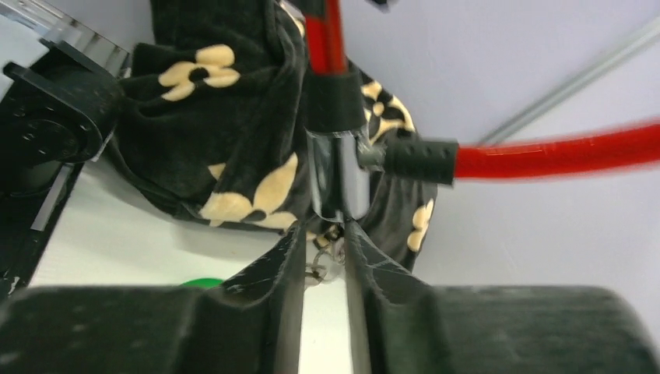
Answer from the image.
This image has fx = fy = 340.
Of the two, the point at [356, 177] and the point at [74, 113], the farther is the point at [74, 113].
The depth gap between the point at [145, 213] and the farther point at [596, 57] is 0.317m.
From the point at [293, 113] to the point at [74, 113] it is 0.223m.
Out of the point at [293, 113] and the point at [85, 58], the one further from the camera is the point at [293, 113].
